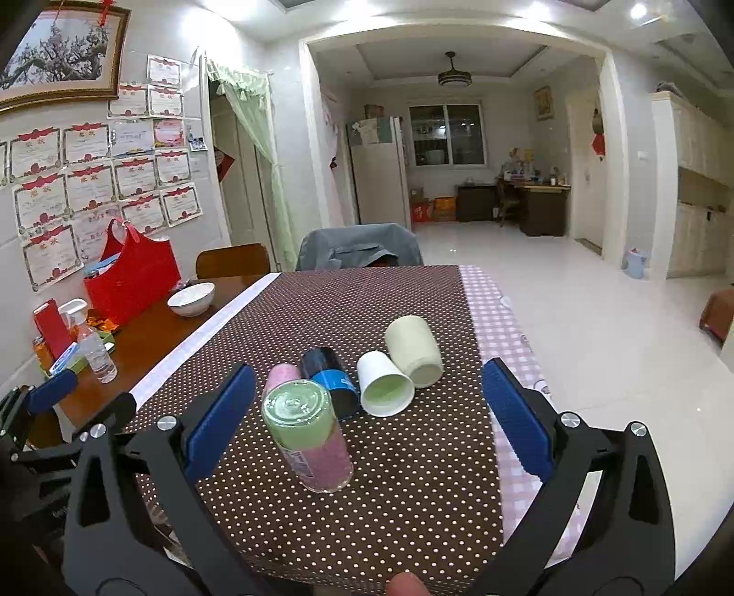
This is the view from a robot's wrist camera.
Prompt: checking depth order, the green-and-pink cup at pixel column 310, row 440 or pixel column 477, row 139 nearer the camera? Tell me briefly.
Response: Pretty sure it's the green-and-pink cup at pixel column 310, row 440.

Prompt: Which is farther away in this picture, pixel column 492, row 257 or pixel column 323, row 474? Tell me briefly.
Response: pixel column 492, row 257

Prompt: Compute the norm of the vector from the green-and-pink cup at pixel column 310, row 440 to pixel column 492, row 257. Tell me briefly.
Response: 305 centimetres

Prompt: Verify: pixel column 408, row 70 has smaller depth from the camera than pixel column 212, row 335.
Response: No

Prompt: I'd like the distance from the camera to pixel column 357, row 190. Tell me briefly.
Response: Pixel column 357, row 190 sits about 391 centimetres away.

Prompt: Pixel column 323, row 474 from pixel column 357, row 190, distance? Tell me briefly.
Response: It's about 398 centimetres.

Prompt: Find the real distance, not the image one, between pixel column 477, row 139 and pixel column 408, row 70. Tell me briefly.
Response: Best guess: 174 centimetres.

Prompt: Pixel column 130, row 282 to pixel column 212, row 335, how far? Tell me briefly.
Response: They're about 53 centimetres apart.

